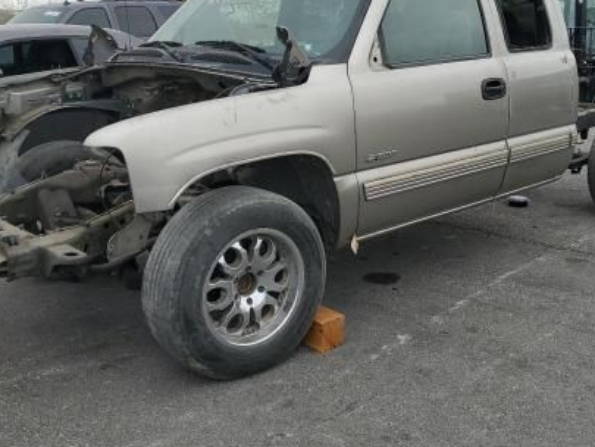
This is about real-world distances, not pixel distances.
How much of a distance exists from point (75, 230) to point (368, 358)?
4.96ft

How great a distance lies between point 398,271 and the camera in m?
5.02

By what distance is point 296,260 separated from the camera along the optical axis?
364cm

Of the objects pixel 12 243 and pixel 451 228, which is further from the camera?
pixel 451 228

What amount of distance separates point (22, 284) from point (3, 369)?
1.24 meters

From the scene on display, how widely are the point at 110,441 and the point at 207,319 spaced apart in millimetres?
618

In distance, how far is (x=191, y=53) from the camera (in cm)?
422

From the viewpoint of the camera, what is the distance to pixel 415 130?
406 cm

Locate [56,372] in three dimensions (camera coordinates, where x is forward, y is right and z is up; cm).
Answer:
(371, -114, -70)

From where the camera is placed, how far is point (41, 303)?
15.0ft

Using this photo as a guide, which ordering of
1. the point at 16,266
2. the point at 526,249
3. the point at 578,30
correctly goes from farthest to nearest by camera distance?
the point at 578,30 > the point at 526,249 > the point at 16,266

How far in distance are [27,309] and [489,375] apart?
2612 millimetres

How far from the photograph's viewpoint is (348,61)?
12.5ft

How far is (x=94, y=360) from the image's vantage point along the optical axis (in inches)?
151

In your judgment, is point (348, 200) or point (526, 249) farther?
point (526, 249)

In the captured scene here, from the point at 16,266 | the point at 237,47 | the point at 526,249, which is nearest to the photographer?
the point at 16,266

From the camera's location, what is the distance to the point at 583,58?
11130 mm

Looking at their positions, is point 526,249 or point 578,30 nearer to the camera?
point 526,249

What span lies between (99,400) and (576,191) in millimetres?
5074

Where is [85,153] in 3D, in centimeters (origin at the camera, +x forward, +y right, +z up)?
(452, -124, 41)

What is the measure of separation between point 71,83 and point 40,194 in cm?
92

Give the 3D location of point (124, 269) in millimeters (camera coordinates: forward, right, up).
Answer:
(3718, -828, -219)

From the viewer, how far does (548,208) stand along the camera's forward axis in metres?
6.52
